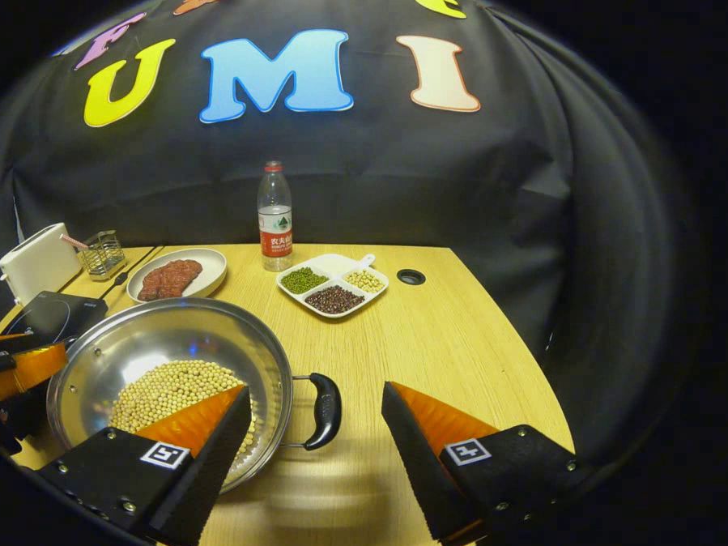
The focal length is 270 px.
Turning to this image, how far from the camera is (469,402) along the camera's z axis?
25.2 centimetres

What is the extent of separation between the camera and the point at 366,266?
0.481 metres

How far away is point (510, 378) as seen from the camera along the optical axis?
0.931 feet

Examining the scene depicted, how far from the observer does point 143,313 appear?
23.2cm

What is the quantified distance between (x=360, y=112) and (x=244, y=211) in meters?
0.373

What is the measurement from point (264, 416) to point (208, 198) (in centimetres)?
55.8

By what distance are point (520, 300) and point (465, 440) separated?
67.3 centimetres

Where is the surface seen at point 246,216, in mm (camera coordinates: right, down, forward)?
(-272, -155, 557)

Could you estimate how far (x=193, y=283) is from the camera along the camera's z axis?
1.334 ft

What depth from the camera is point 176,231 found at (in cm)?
54.1

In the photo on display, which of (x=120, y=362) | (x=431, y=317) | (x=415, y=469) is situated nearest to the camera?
(x=415, y=469)

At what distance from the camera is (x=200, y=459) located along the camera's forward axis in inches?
2.20

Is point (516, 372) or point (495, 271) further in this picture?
point (495, 271)

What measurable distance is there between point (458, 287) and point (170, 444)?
48.9cm

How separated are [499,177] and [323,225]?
0.455 meters

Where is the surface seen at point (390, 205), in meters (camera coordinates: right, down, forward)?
(0.065, -0.174, 0.576)

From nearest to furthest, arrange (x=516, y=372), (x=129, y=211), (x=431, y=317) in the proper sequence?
(x=516, y=372) → (x=431, y=317) → (x=129, y=211)

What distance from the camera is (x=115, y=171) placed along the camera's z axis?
1.323 ft

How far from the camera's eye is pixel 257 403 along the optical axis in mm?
201

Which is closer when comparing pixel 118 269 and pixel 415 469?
pixel 415 469

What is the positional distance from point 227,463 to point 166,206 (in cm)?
67.8

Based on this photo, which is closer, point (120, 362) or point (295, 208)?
point (120, 362)

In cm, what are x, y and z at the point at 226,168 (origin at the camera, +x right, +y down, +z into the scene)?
(-29.8, -27.8, 48.6)
